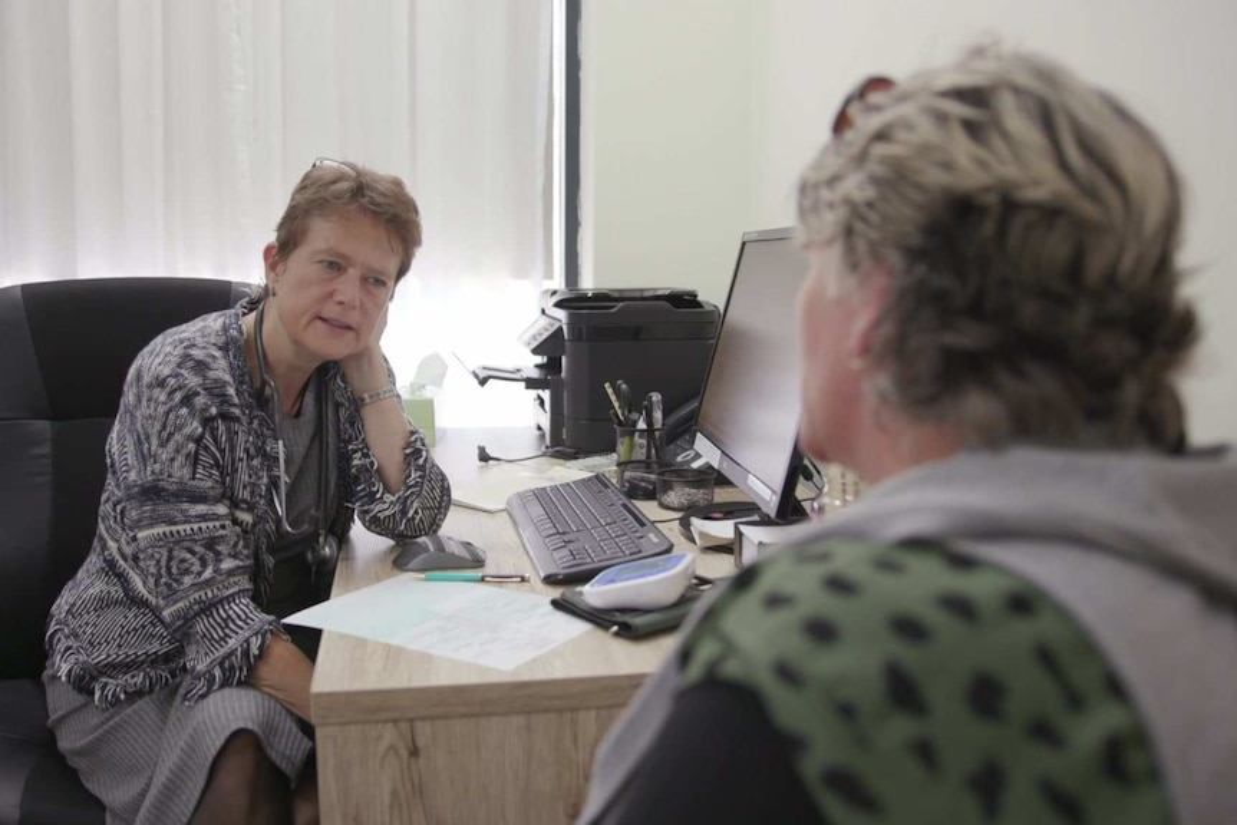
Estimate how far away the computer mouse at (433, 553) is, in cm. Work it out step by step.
Opposite edges: (393, 558), (485, 553)
Real size ≈ 13.3 cm
Size in pixels = √((485 - 393)² + (558 - 553)²) = 92 px
Focal length ≈ 1040 px
Distance = focal length × real size / size in pixels = 1040 × 13.3 / 92 = 150.3 cm
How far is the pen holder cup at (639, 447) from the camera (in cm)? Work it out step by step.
Opposite edges: (615, 445), (663, 445)
Real size ≈ 9.1 cm
Size in pixels = 663 - 615 = 48 px
Distance = focal length × real size / size in pixels = 1040 × 9.1 / 48 = 197.2 cm
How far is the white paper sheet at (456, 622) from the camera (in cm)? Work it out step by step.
Opposite edges: (284, 620), (589, 628)
Real size ≈ 36.5 cm
Size in pixels = √((589 - 284)² + (628 - 620)²) = 305 px
Distance = focal length × real size / size in pixels = 1040 × 36.5 / 305 = 124.5 cm
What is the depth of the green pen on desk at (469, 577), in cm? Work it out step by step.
Opposite edges: (422, 576), (530, 578)
Real size ≈ 14.7 cm
Size in pixels = √((530 - 422)² + (578 - 576)²) = 108 px
Distance = focal length × real size / size in pixels = 1040 × 14.7 / 108 = 141.6 cm
